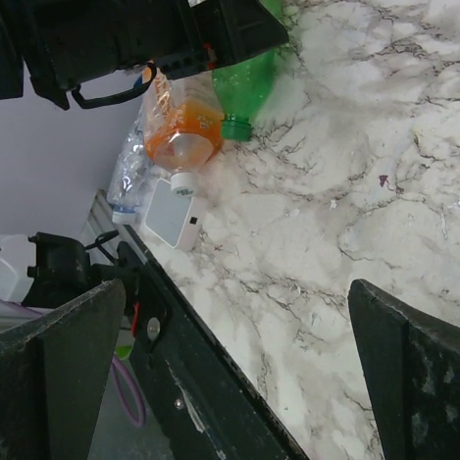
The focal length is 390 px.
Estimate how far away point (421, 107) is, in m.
0.27
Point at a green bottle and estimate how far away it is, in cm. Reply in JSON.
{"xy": [243, 83], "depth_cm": 38.5}
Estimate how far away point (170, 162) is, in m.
0.45
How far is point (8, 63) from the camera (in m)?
0.25
